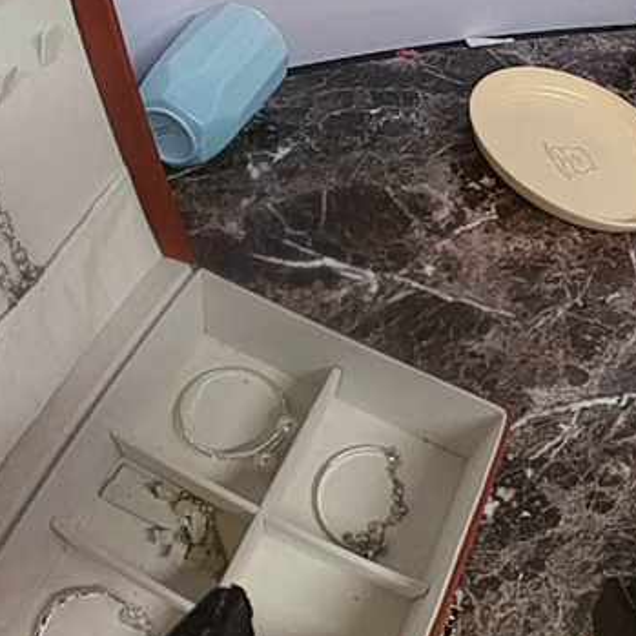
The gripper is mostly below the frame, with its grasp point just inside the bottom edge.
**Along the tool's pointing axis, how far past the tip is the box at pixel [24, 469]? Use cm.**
10.2

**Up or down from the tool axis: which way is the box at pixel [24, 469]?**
down

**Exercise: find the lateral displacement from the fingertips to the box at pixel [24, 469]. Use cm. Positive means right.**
-16.2

